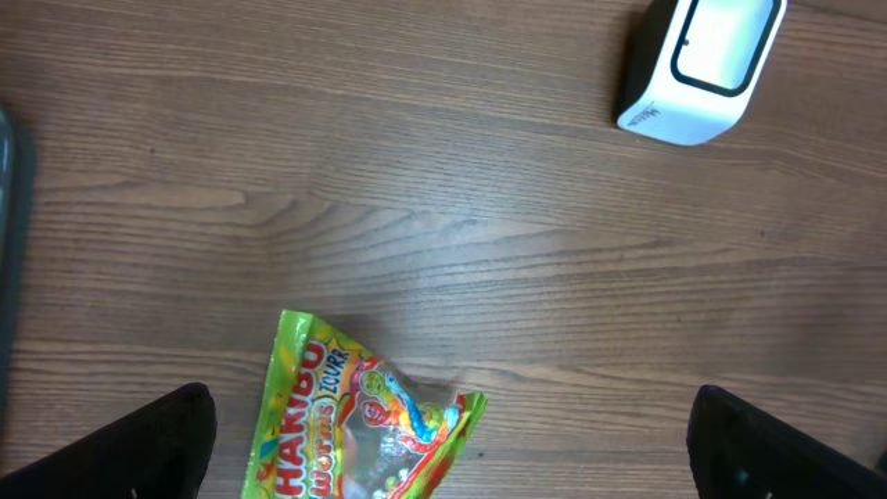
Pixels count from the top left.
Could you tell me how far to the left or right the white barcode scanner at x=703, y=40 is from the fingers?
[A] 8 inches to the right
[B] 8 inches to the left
[A] 8 inches to the right
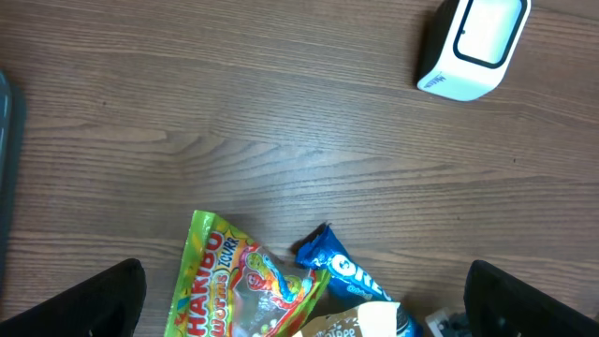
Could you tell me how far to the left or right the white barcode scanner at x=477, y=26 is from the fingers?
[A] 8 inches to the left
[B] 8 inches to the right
[B] 8 inches to the right
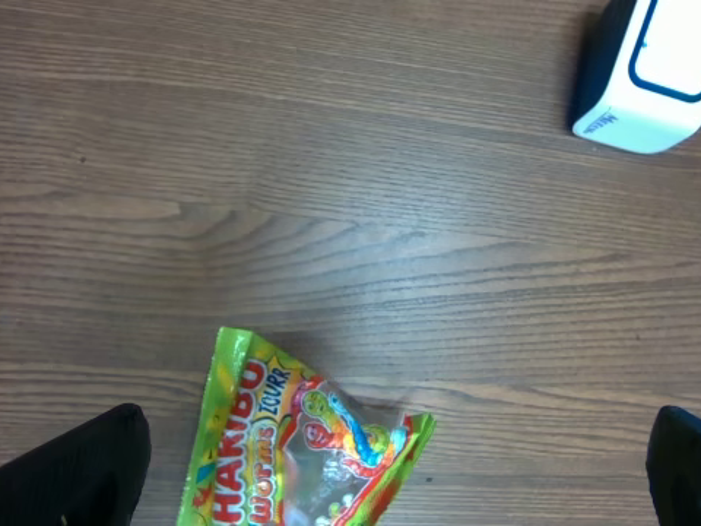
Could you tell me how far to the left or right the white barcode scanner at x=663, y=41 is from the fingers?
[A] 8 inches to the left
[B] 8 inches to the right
[B] 8 inches to the right
